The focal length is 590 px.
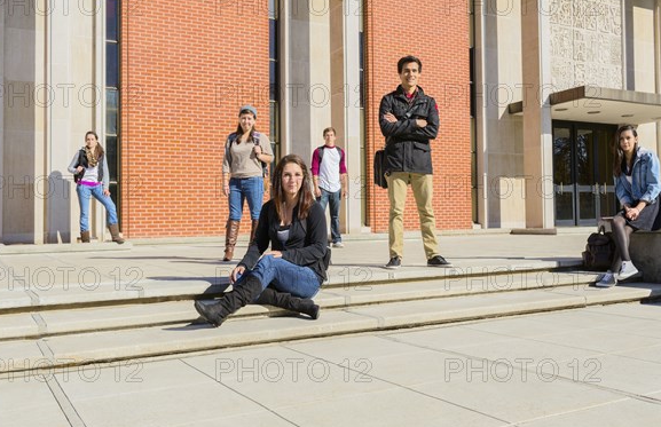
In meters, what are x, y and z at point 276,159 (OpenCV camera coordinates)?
(-1.18, -1.18, 13.00)

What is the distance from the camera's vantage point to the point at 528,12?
48.4ft

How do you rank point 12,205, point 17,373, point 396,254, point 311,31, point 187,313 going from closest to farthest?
point 17,373 → point 187,313 → point 396,254 → point 12,205 → point 311,31

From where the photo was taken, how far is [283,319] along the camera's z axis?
442cm

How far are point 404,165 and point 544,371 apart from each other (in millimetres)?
3121

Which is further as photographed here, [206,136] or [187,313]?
[206,136]

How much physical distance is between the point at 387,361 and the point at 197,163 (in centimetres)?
863

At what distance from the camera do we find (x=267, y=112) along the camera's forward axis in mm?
12386

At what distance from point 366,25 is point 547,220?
6.37m

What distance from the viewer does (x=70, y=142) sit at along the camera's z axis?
1031 cm

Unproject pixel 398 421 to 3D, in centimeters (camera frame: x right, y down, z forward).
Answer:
(29, 90, 257)

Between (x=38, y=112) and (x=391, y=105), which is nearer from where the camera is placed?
(x=391, y=105)

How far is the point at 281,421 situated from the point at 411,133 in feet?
13.4

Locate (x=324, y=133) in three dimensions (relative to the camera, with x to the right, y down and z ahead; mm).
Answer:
(-89, -1245, 9215)

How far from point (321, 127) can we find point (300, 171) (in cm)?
844

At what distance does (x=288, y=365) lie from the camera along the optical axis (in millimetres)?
3531

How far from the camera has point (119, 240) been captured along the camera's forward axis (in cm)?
949

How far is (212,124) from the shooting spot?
11.7 m

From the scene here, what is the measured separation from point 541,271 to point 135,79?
806 centimetres

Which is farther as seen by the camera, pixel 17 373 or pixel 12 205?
pixel 12 205

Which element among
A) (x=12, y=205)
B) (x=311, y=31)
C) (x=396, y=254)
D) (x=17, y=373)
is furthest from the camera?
(x=311, y=31)

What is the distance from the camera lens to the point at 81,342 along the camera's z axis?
12.4 feet

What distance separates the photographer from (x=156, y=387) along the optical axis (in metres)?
3.12
